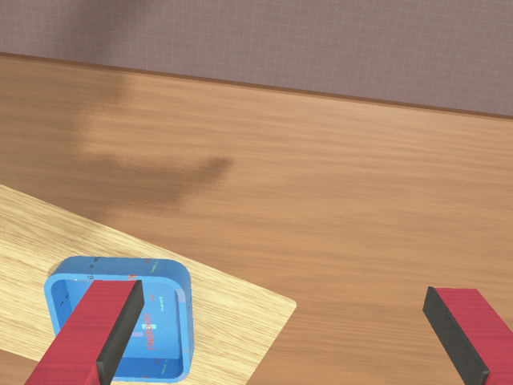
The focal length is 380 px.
1. In the wrist-mounted camera's picture, how far above or below the tool's aim does the tray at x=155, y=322 appear? [cm] Round it.
down: 25
2. Please say if the surface at x=505, y=280 is on the left or right of the tool.
right
3. Align with the tray: left or right?
left
